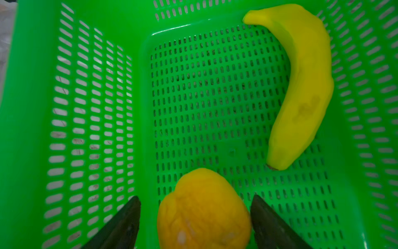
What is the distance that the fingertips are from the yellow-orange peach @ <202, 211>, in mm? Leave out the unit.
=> 20
